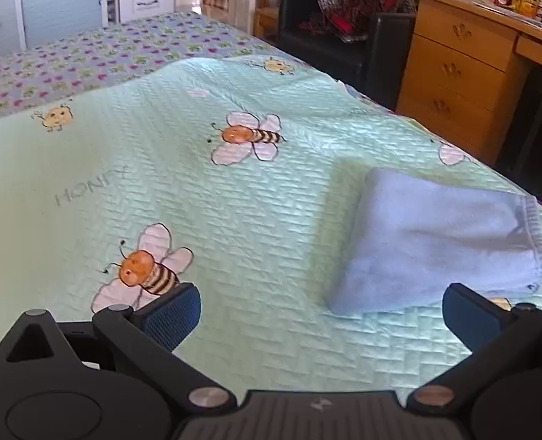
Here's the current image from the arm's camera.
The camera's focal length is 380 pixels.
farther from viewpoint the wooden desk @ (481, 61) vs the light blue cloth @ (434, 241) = wooden desk
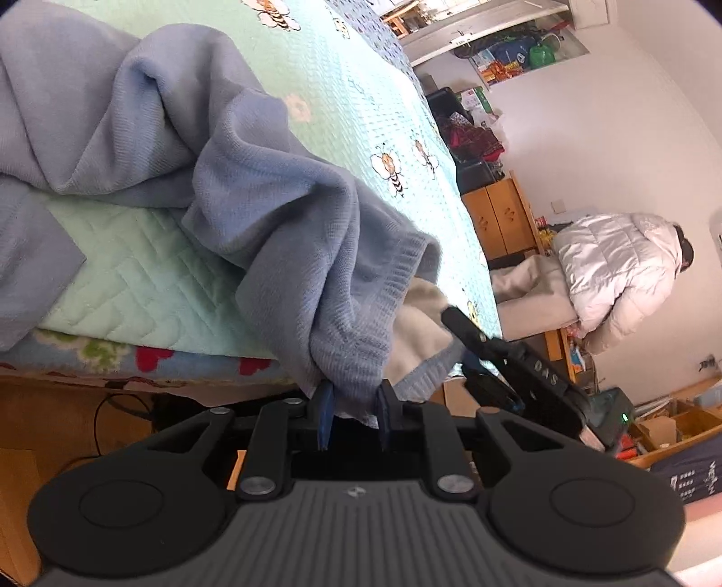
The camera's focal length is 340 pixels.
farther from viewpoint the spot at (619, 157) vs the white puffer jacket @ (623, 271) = spot at (619, 157)
